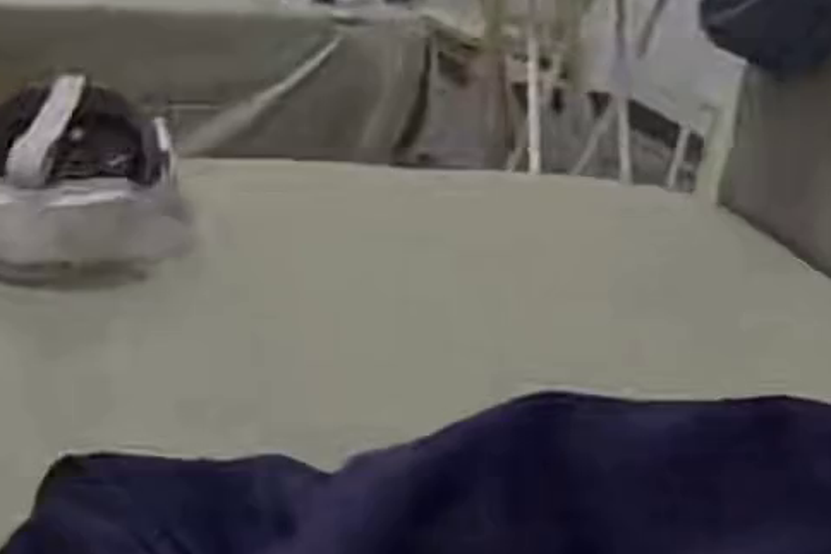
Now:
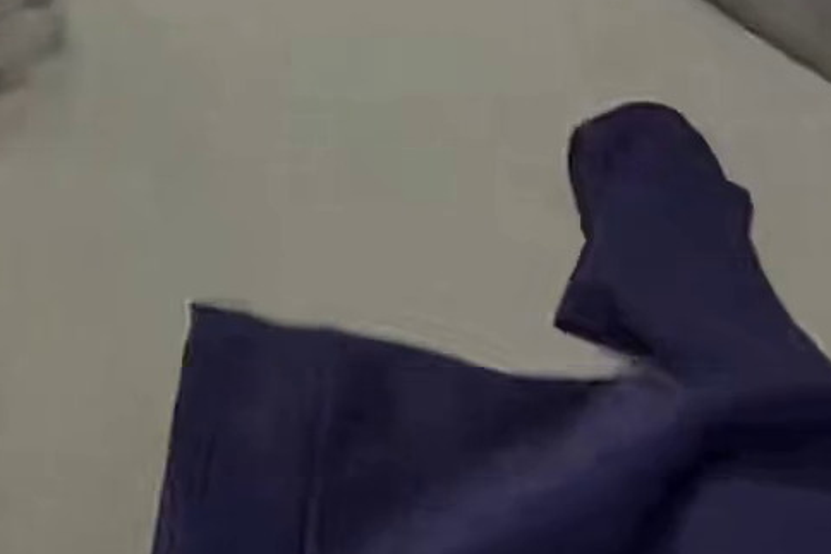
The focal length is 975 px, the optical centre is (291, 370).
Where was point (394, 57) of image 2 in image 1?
[475, 279]
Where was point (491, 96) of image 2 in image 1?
[556, 316]
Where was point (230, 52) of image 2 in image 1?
[333, 266]
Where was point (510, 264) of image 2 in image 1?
hidden
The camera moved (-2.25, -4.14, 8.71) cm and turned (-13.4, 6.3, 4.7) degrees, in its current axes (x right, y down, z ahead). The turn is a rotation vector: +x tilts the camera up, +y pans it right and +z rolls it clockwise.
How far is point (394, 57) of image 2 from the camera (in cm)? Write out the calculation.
Match in image 1: (475, 279)
Lens distortion: too large to triangulate
Estimated depth ≈ 66.7 cm
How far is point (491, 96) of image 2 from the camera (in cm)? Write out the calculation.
Match in image 1: (556, 316)
Lens distortion: too large to triangulate
Estimated depth ≈ 62.9 cm
